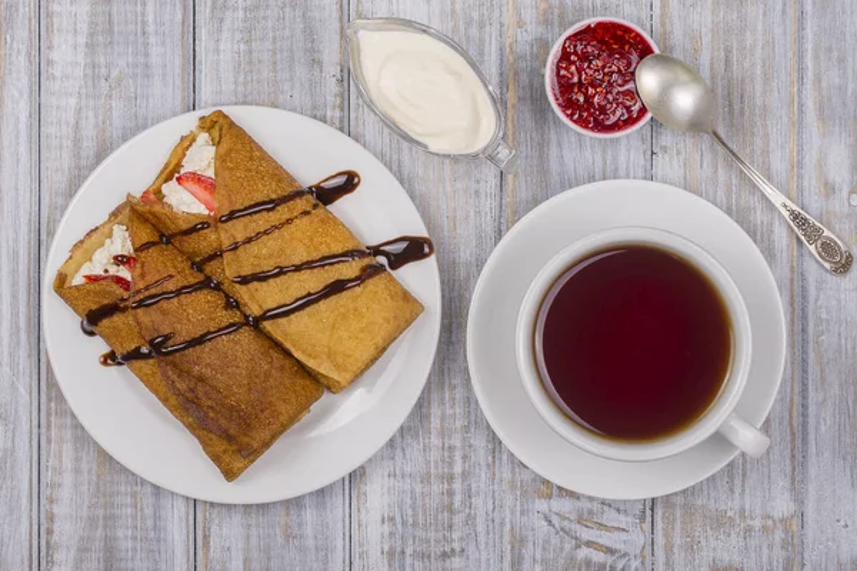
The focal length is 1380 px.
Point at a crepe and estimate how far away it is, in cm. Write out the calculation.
Location: (287, 243)
Opposite edges: (179, 143), (379, 354)
Span in the image = √((379 - 179)² + (354 - 143)²) = 291 px
True span ≈ 13.9 cm
Distance = focal length × true span / span in the image = 1380 × 13.9 / 291 = 65.9 cm
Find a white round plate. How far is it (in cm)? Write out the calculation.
Location: (333, 413)
Opposite edges: (142, 476), (367, 153)
Span in the image = √((367 - 142)² + (476 - 153)²) = 394 px
True span ≈ 19.3 cm
Distance = focal length × true span / span in the image = 1380 × 19.3 / 394 = 67.6 cm
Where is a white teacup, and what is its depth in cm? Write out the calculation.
Location: (707, 418)
Opposite edges: (539, 273), (764, 450)
Span in the image = √((764 - 539)² + (450 - 273)²) = 286 px
True span ≈ 12.3 cm
Distance = focal length × true span / span in the image = 1380 × 12.3 / 286 = 59.3 cm
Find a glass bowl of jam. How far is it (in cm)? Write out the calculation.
Location: (599, 77)
Opposite edges: (594, 136), (603, 17)
Span in the image = √((603 - 594)² + (136 - 17)²) = 119 px
True span ≈ 5.8 cm
Distance = focal length × true span / span in the image = 1380 × 5.8 / 119 = 67.3 cm
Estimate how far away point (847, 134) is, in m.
0.698
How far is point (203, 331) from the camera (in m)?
0.663
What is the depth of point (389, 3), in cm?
69.7
